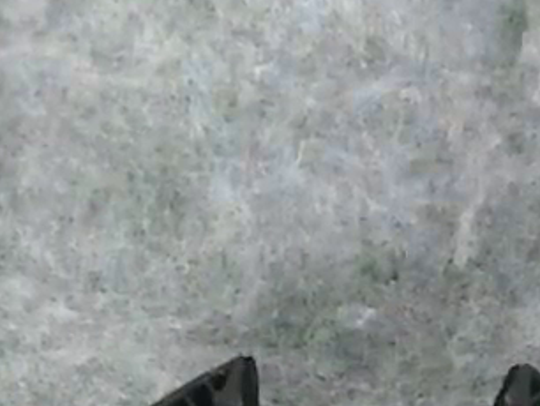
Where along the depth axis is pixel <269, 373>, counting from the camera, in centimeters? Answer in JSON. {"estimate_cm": 14.0}
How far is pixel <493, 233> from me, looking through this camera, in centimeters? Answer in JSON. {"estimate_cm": 14.8}
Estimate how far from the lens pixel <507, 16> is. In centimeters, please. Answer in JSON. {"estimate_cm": 14.9}
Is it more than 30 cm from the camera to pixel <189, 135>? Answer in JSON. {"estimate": false}
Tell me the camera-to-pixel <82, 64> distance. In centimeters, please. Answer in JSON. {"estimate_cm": 13.7}
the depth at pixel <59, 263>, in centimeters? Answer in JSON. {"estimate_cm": 13.5}
